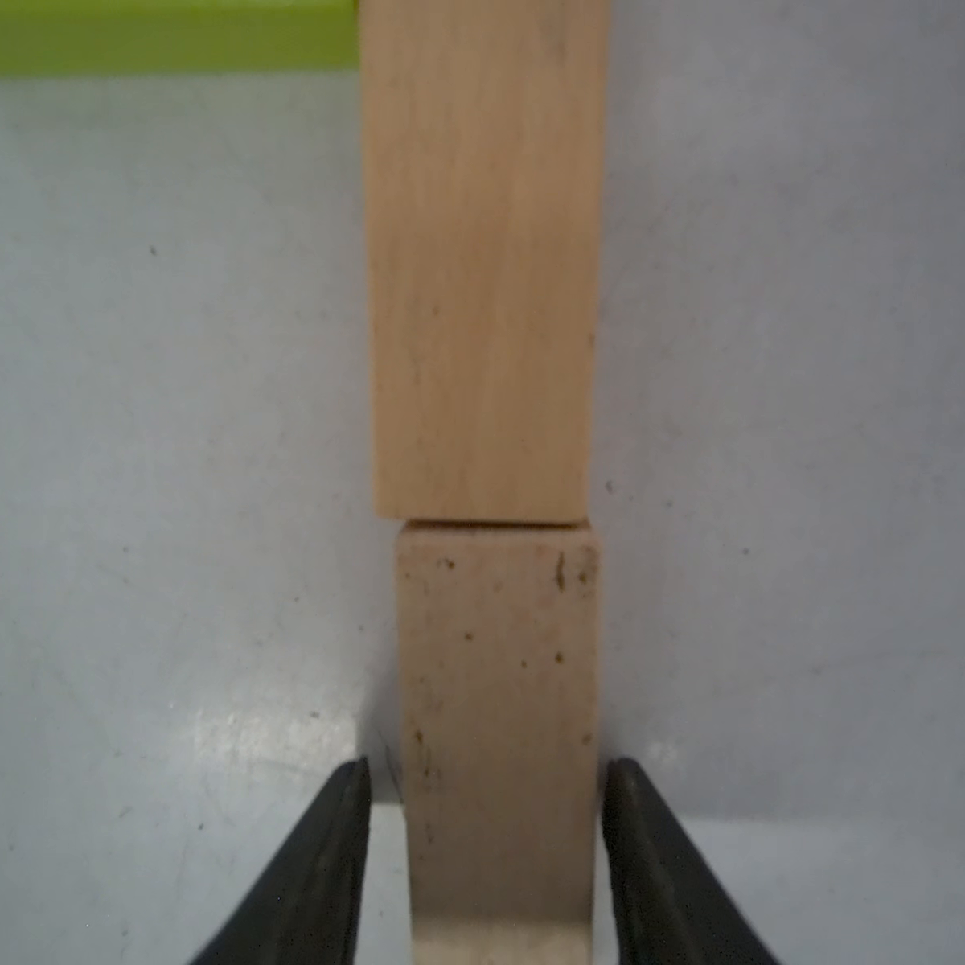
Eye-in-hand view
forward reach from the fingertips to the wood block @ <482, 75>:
1.4 cm
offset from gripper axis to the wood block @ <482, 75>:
0.1 cm to the left and 9.9 cm up
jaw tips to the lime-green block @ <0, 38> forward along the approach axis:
2.3 cm
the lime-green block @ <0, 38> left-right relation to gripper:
left
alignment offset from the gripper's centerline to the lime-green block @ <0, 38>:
6.4 cm to the left and 10.5 cm up
